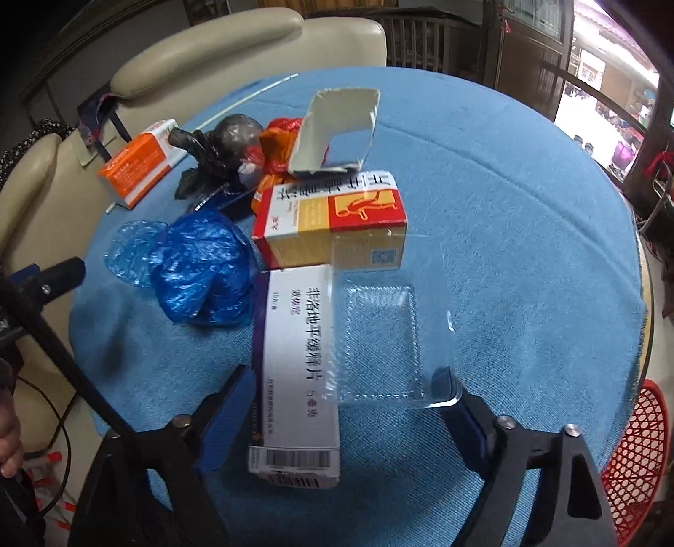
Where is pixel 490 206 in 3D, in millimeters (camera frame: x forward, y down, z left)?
(185, -77, -128)

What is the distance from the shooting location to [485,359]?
12.8 cm

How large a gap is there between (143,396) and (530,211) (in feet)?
1.147

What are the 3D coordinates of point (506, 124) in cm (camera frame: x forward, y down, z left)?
(27.6, -27.0, -25.8)

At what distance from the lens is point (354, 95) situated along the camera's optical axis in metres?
0.116

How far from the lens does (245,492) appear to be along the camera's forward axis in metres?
0.104

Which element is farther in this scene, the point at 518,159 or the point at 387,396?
the point at 518,159

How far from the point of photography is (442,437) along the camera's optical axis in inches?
4.38

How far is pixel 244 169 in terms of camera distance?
0.177 metres

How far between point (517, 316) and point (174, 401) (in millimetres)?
227

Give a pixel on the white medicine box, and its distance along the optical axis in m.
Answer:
[297, 366], 0.121 m

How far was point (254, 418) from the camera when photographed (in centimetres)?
10.8

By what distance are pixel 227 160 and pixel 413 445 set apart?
226 mm

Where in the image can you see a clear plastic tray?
[378,336]

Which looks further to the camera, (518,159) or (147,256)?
(518,159)

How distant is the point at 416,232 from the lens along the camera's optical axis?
0.177m

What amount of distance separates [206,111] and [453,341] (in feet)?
2.140

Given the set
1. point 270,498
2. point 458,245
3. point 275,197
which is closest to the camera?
point 270,498

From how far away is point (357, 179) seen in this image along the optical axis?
14.0 centimetres
